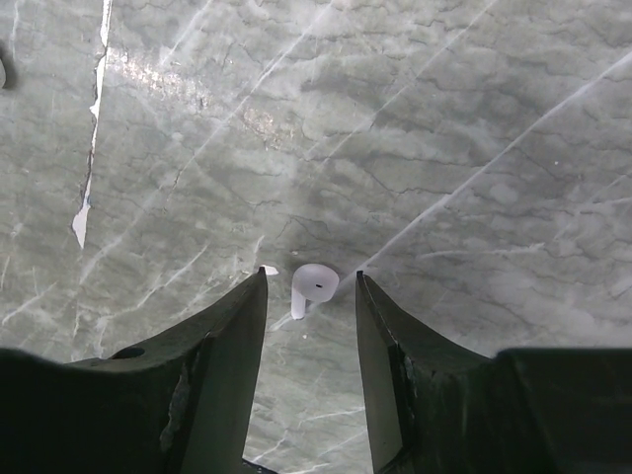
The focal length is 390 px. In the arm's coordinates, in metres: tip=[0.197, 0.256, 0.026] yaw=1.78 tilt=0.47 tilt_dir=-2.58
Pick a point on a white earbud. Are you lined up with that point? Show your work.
White earbud: at (314, 281)
Spot straight below the gripper: (316, 264)
Offset right in the picture: about -0.001 m
Offset up in the picture: about -0.008 m
Picture right, in the arm's axes = (cos(yaw), sin(yaw)) = (cos(1.78), sin(1.78)) = (-0.208, 0.978)
Picture up, in the arm's axes = (-sin(yaw), cos(yaw)) = (-0.978, -0.208)
Move = offset right * picture right + offset up * picture up = -0.001 * (-0.208, 0.978) + (-0.008) * (-0.978, -0.208) = (0.008, 0.001) m
Target = tip + move = (0.197, 0.256) + (0.008, 0.001) = (0.205, 0.257) m
Distance to move = sqrt(0.008^2 + 0.001^2) = 0.008 m
Lined up (within 0.02 m)? 0.008 < 0.02, so yes
